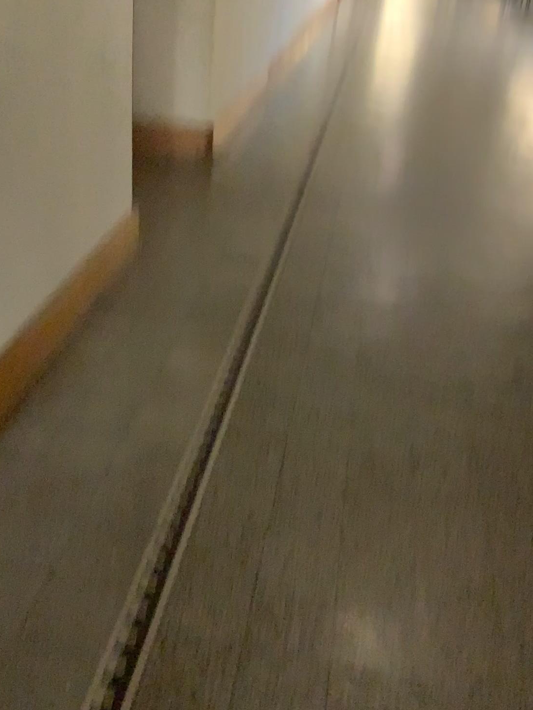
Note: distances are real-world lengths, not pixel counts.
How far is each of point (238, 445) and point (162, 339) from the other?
680 millimetres

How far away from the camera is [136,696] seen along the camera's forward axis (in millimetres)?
1622

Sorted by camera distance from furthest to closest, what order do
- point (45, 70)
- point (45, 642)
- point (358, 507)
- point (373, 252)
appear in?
point (373, 252) > point (45, 70) > point (358, 507) > point (45, 642)

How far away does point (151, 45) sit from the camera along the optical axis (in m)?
4.70

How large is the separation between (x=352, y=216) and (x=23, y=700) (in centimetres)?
305

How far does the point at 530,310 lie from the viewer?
11.2 ft

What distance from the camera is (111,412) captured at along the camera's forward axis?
2.47 metres

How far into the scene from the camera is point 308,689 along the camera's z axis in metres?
1.68

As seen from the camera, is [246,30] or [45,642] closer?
[45,642]

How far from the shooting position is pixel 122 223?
3.30 metres

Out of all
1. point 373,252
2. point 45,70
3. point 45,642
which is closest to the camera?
point 45,642

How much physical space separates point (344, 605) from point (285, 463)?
55 cm

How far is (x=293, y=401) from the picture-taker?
2.64 m

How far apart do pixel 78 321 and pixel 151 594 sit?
136 cm

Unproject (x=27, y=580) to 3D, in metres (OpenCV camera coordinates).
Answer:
(-0.58, 0.55, 1.85)

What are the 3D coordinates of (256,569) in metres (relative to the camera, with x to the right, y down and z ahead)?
(-0.02, 0.54, 1.97)

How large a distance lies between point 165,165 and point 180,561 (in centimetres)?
322

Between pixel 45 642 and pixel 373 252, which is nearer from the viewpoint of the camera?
pixel 45 642

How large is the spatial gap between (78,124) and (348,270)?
1.42 m

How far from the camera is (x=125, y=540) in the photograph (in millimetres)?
1999

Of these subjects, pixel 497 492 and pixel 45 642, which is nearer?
pixel 45 642

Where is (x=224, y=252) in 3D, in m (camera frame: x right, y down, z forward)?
(-0.20, -0.49, 3.66)

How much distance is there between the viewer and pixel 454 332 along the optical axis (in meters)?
3.19
